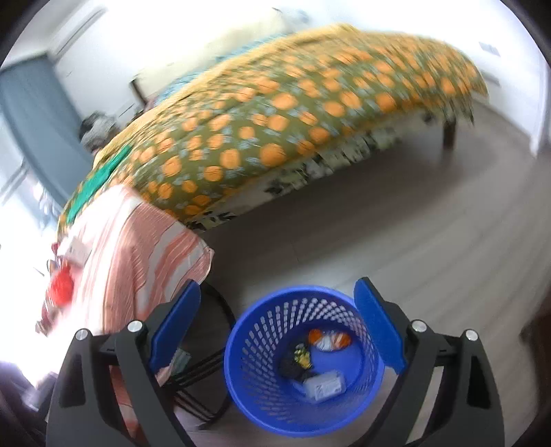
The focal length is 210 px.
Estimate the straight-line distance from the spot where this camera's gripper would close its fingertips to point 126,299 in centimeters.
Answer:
22.5

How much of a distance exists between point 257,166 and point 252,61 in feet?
2.782

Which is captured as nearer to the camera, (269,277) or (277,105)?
(277,105)

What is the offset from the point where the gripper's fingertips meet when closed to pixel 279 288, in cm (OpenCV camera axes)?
(1.3, 14.6, 49.6)

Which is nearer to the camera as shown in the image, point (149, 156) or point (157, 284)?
point (157, 284)

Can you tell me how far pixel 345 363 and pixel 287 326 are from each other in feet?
0.597

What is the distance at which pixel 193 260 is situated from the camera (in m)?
0.469

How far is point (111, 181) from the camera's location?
0.473 metres

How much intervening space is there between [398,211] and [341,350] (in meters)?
0.467

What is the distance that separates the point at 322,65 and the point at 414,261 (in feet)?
1.925

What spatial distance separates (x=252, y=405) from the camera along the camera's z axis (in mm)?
255

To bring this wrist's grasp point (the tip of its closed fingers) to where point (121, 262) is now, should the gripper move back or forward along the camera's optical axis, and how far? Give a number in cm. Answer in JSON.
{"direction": "forward", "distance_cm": 9.6}

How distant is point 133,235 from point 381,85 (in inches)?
22.96

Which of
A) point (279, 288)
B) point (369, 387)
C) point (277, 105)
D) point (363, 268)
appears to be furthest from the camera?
point (279, 288)

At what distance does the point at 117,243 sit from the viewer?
0.238 meters

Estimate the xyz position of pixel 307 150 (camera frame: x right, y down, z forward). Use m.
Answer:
(0.068, -0.163, 0.422)

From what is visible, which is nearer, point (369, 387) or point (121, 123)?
point (369, 387)

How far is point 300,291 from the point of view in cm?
33.7

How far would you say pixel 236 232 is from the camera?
2.701 feet

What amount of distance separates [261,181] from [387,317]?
523 mm

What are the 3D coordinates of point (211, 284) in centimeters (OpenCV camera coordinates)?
(-22.9, 20.3, 72.1)

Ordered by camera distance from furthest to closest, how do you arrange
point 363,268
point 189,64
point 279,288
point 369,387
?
point 189,64 > point 279,288 > point 363,268 > point 369,387

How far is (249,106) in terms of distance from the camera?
1.367ft

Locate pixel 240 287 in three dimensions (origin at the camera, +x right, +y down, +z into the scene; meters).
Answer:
(-0.113, 0.197, 0.674)

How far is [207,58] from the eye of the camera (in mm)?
1505

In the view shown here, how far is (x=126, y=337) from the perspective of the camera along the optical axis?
5.6 centimetres

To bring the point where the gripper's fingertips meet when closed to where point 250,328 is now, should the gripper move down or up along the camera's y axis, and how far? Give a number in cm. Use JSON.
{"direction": "down", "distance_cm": 14.6}
